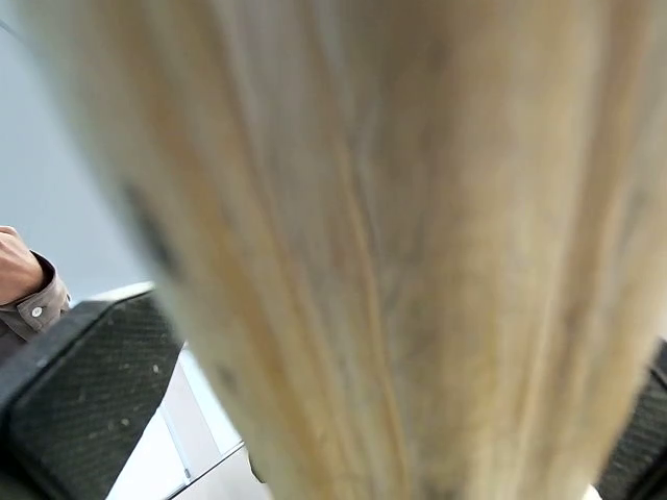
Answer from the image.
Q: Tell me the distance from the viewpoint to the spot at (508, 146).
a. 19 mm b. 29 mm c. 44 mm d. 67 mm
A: c
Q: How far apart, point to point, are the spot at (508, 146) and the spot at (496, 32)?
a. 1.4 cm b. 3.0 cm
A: a
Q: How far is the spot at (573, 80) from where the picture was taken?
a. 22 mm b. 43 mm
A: b
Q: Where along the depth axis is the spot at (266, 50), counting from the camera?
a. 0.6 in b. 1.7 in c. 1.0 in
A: b
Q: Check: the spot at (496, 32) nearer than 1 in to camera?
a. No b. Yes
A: a
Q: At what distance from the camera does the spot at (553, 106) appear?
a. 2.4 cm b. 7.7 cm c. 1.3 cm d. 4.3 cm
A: d
